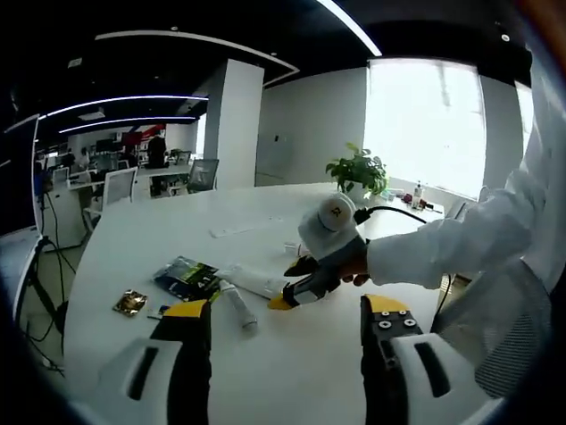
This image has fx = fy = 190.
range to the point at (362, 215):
8.2 in
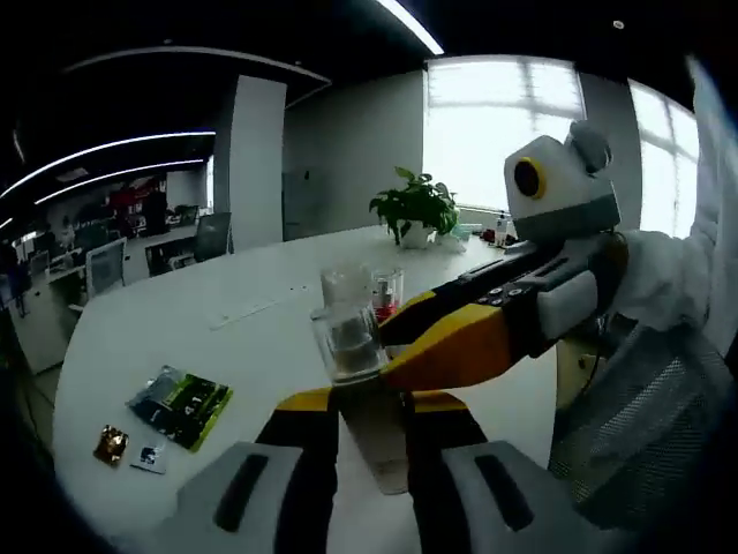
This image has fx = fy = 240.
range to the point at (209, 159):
154.5 in
